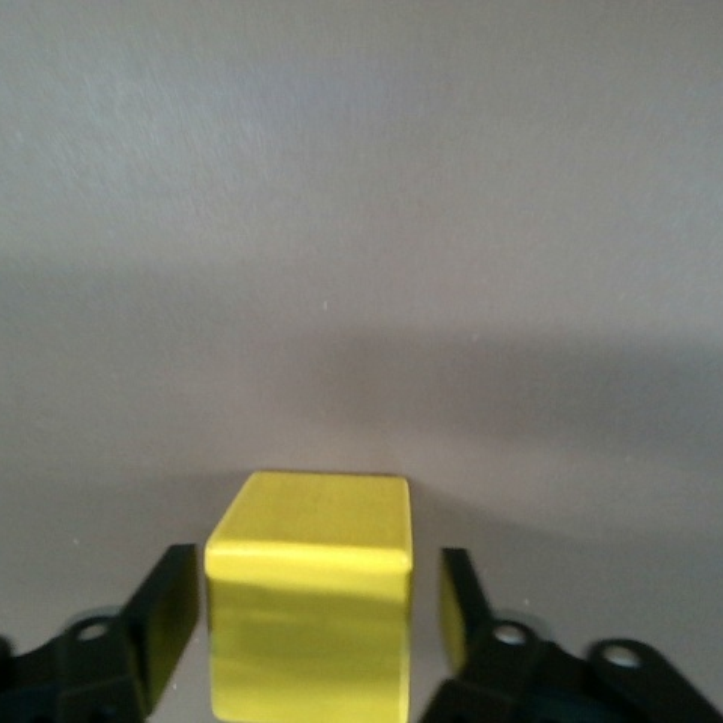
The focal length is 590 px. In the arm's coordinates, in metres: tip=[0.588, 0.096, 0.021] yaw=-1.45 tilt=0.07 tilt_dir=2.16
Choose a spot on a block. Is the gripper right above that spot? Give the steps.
Block: pixel (308, 550)
Going straight down, the gripper lands at: (322, 575)
Error right in the image ≈ -0.001 m
Error up in the image ≈ 0.020 m
Image right, in the arm's axes = (cos(yaw), sin(yaw)) = (cos(-1.45), sin(-1.45)) = (0.121, -0.993)
Image up, in the arm's axes = (-sin(yaw), cos(yaw)) = (0.993, 0.121)
Move = error right · image right + error up · image up = -0.001 · (0.121, -0.993) + 0.020 · (0.993, 0.121) = (0.020, 0.003) m
New position = tip + move = (0.588, 0.096) + (0.020, 0.003) = (0.608, 0.099) m
Distance to move = √(0.020² + 0.003²) = 0.02022 m
Lined up (within 0.02 m)? 0.02022 ≥ 0.02, so no
